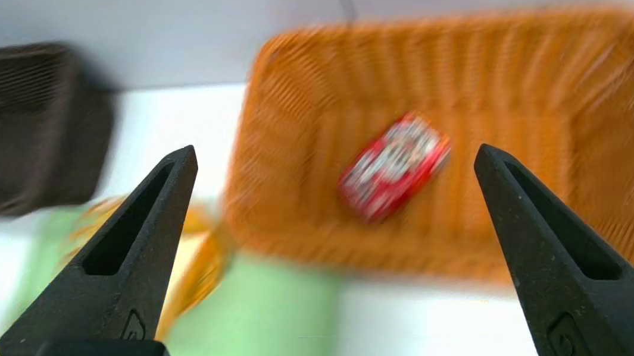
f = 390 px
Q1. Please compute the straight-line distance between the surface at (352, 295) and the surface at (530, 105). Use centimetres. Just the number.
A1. 22.2

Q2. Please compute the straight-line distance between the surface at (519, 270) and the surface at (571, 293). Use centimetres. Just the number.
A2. 2.1

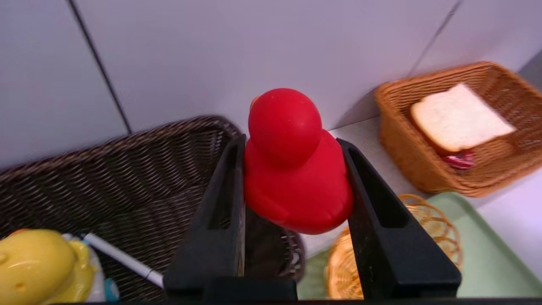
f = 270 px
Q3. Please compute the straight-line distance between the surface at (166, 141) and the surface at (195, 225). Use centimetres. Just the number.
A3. 22.5

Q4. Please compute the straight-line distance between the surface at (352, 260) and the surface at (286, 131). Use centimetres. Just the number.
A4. 26.0

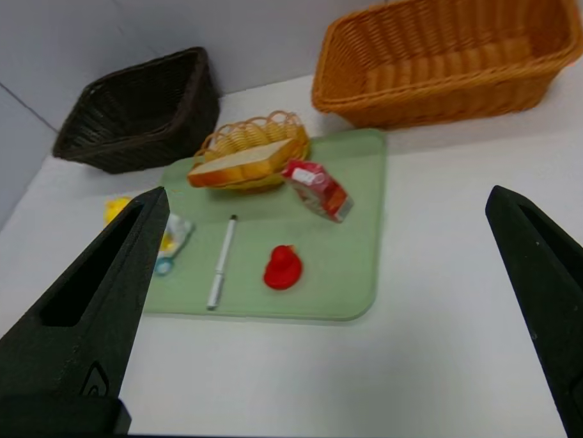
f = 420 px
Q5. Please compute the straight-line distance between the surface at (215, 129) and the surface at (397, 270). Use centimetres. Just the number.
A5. 42.5

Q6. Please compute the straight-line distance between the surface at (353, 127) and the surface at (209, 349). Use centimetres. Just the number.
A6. 34.6

